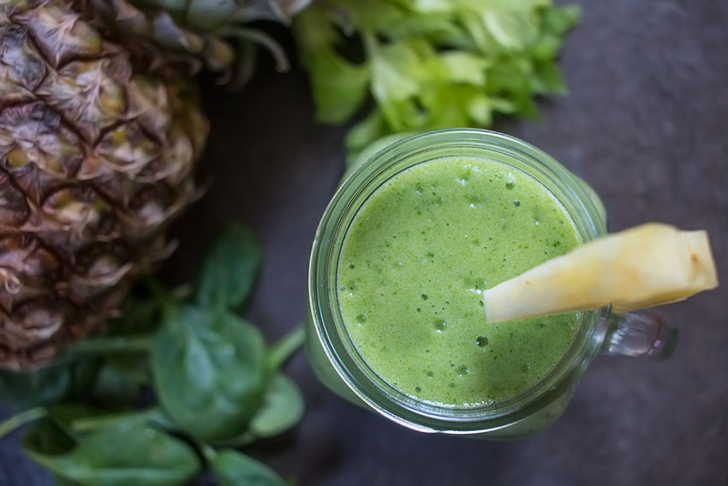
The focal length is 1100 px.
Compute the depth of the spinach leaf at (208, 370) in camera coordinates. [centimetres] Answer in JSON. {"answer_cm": 35}
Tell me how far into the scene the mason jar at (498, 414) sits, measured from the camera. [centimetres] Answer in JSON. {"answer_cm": 29}
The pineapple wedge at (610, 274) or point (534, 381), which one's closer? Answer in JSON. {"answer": "pineapple wedge at (610, 274)"}
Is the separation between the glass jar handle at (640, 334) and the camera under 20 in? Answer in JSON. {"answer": true}
